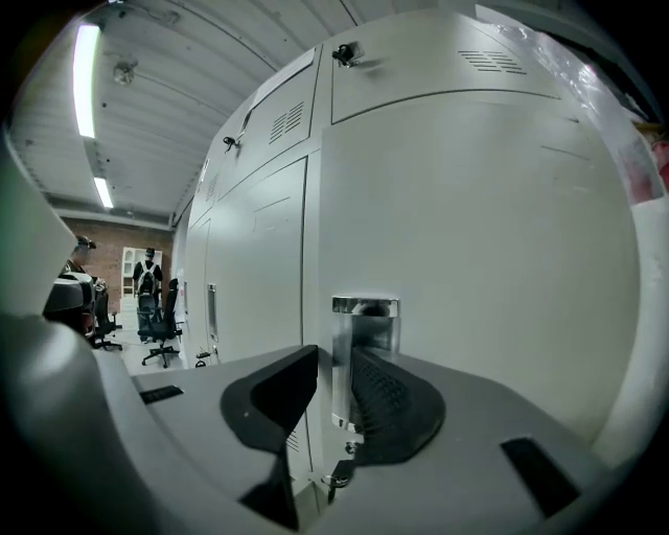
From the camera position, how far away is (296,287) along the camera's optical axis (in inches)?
5.62

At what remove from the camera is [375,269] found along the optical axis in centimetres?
9.9

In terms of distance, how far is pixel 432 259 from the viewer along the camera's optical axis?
0.267ft

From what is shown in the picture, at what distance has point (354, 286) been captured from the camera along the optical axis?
11.8 centimetres

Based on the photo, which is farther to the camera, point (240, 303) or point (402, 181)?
point (240, 303)

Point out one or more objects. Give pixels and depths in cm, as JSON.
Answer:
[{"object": "handle", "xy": [361, 334], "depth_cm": 10.8}]

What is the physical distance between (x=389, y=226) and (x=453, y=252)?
0.04m

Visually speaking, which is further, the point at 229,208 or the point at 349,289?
the point at 229,208

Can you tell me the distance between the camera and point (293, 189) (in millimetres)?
155

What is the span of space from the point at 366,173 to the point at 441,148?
0.201 ft

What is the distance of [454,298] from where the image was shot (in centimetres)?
7.3

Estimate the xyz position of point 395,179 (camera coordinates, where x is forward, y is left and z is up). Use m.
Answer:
(0.092, -0.040, 0.059)

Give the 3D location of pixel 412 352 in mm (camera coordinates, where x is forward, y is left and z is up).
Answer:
(86, -48, -53)

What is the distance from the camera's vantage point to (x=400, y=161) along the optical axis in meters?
0.09

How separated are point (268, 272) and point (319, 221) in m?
0.08

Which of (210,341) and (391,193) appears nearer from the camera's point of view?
(391,193)

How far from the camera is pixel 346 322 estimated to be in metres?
0.11

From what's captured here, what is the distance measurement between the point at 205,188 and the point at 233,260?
36.5 cm
